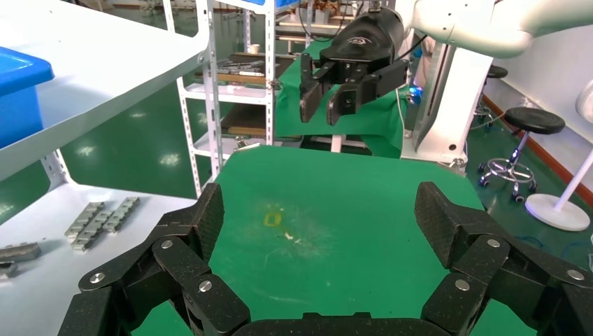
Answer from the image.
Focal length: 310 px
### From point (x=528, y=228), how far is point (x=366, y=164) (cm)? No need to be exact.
Roughly 165 centimetres.

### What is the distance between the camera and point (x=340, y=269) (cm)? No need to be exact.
Roughly 46 centimetres.

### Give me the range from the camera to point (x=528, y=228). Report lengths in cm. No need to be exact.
Roughly 180 centimetres.

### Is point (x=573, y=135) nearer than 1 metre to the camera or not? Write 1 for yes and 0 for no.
0

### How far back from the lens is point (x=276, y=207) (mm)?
Roughly 579 millimetres.

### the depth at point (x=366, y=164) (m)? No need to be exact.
Roughly 0.74 metres.

